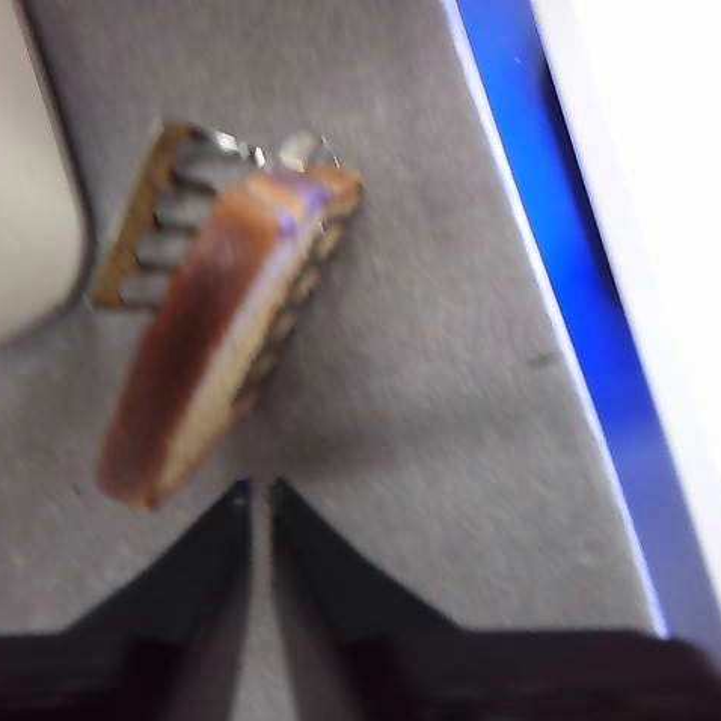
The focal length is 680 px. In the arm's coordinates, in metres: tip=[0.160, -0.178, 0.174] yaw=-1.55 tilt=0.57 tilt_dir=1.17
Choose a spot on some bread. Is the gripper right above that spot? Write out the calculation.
Bread: at (199, 358)
Where the gripper would land: (470, 380)
Error right in the picture ≈ -0.035 m
Error up in the picture ≈ 0.023 m
Picture right, in the arm's axes = (cos(yaw), sin(yaw)) = (cos(-1.55), sin(-1.55)) = (0.021, -1.000)
Picture up, in the arm's axes = (-sin(yaw), cos(yaw)) = (1.000, 0.021)
Move = error right × picture right + error up × picture up = -0.035 × (0.021, -1.000) + 0.023 × (1.000, 0.021) = (0.022, 0.035) m
Target = tip + move = (0.160, -0.178) + (0.022, 0.035) = (0.182, -0.143) m
Distance to move = √(0.022² + 0.035²) = 0.041 m
Lined up (within 0.02 m)? 0.041 ≥ 0.02, so no
